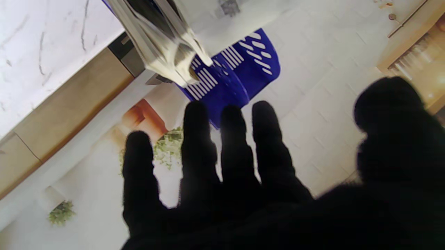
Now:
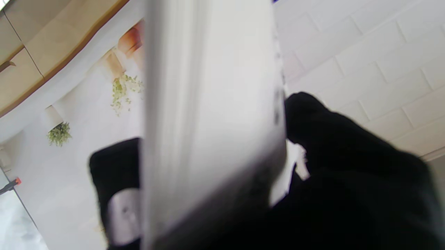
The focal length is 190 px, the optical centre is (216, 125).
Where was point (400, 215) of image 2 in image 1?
on the gripper
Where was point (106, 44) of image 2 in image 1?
[109, 122]
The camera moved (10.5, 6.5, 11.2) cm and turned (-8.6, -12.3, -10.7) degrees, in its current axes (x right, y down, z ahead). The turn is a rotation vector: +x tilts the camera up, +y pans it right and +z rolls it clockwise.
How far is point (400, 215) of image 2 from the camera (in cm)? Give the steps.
Same point in image 1: it moves with the camera, so can't triangulate
Depth by eye ≈ 4.5 cm
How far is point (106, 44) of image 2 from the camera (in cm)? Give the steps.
Same point in image 1: (109, 122)
Lens distortion: small
Without the rotation = (109, 122) rotated by (8.6, 12.3, 10.7) degrees = (161, 80)
Disparity in x = 161 − 106 = 55 px
Pixels from centre = 161 − 216 = -55 px
Depth = (focal length × move right − pixels from centre × move ahead) / disparity = (190 × 10.5 − (-55) × 11.2) / 55 = (1995 − (-616)) / 55 = 2611 / 55 = 47.5 cm
